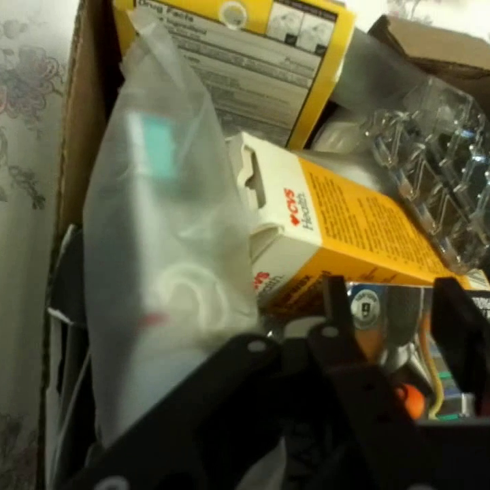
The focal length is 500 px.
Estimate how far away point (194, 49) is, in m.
0.17
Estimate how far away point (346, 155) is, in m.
0.23
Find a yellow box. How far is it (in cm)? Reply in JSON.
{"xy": [263, 46], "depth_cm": 16.9}
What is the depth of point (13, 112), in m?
0.24
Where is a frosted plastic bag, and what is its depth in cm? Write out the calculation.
Pixel: (169, 269)
Opposite edges: (84, 231), (245, 215)
Size in the image = sqrt((245 - 84)^2 + (231 - 215)^2) = 162 px
Physical size: about 4.0 cm
Depth = focal length * physical size / size in the image = 500 * 4.0 / 162 = 12.3 cm
